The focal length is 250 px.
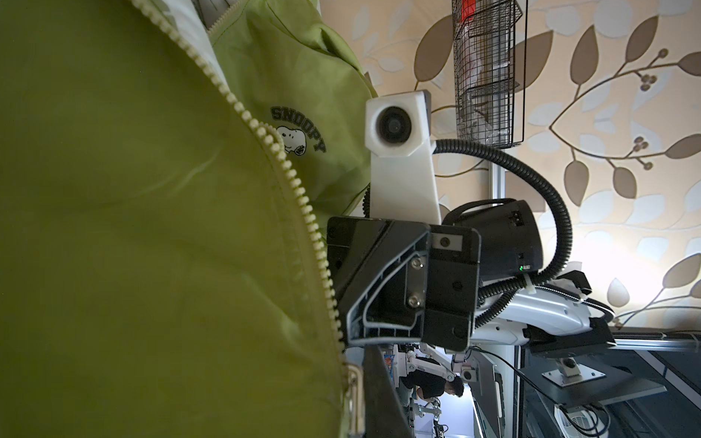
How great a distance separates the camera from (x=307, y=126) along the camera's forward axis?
24.8 cm

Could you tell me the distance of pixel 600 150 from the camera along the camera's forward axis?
61.1 centimetres

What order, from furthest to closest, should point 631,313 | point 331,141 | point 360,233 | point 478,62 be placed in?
point 631,313 → point 478,62 → point 331,141 → point 360,233

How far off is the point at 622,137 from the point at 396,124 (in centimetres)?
75.7

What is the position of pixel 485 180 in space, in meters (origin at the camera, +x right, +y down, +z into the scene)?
(0.369, -0.097, 0.682)

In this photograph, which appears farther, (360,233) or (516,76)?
(516,76)

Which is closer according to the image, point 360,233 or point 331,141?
point 360,233

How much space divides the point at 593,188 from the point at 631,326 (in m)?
0.390

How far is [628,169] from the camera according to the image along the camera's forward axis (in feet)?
1.999

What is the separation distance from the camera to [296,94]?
0.791 feet

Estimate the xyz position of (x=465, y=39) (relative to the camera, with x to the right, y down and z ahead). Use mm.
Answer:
(241, -352, 523)

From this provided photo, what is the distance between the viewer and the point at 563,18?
1.866 ft

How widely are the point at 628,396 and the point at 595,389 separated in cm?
5.7

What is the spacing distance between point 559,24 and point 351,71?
62.0 cm

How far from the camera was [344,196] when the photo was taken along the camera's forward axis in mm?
298

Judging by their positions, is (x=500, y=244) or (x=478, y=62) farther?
(x=478, y=62)

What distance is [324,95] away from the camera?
0.257 m

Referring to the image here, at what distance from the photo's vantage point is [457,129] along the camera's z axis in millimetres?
613

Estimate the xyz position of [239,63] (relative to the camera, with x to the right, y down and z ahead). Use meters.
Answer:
(-0.103, -0.135, 0.229)

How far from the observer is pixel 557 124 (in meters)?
0.617

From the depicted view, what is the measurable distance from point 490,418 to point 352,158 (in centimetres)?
85.7

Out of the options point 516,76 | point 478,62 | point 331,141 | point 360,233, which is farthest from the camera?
point 516,76
